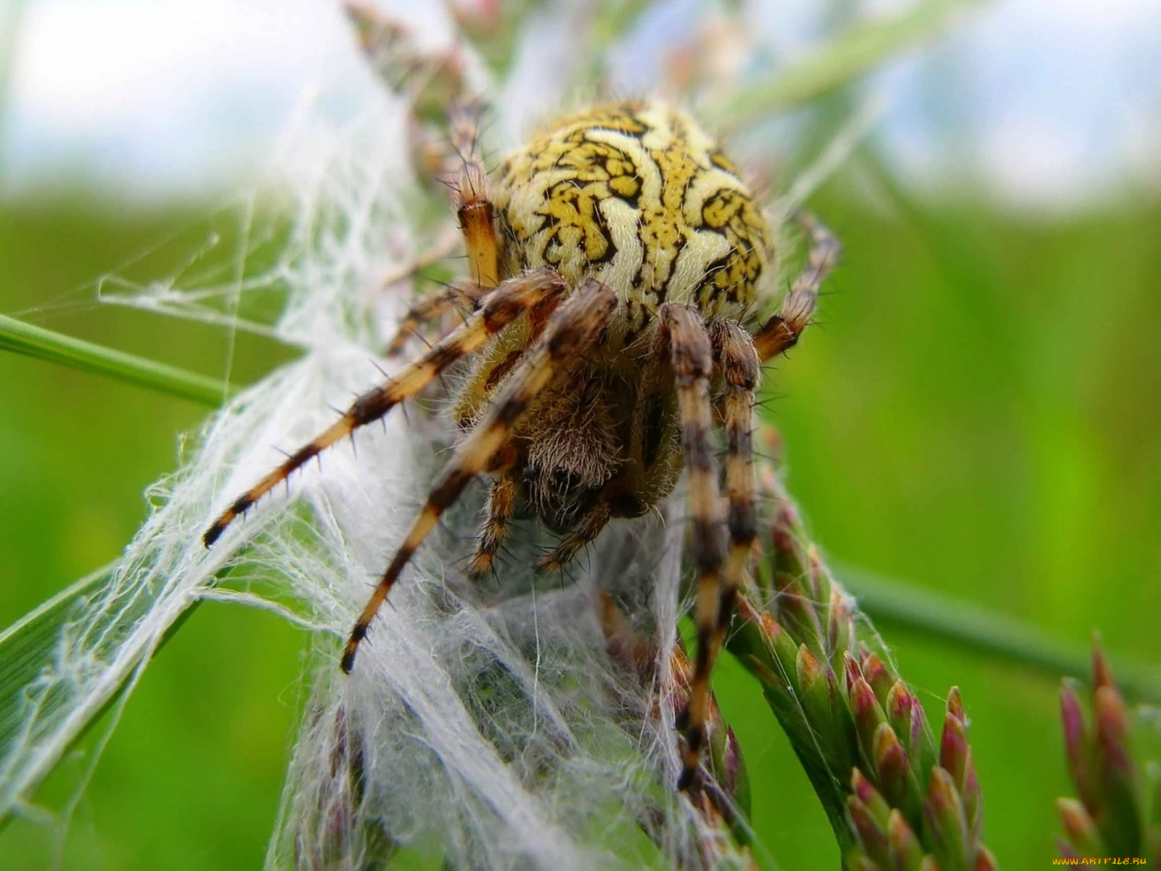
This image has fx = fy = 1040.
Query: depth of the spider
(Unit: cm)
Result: 3.0 cm.
